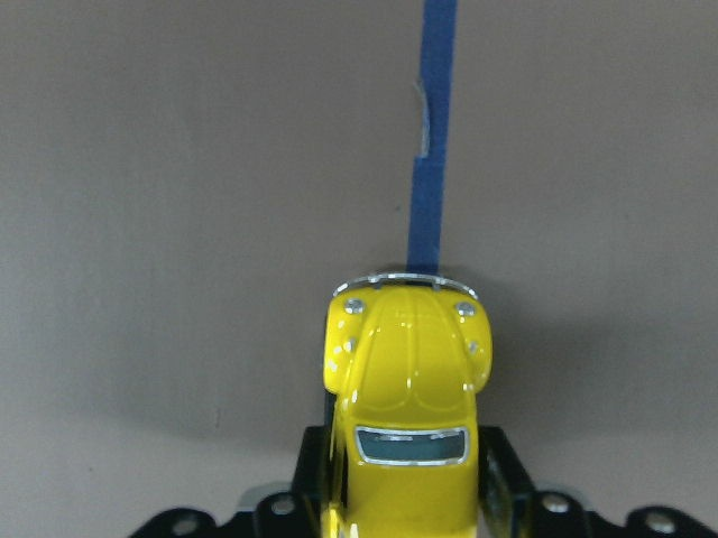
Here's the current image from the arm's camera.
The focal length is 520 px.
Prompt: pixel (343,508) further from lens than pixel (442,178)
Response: No

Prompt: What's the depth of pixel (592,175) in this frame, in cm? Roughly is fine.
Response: Approx. 16 cm

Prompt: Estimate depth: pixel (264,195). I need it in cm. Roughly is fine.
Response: Approx. 16 cm

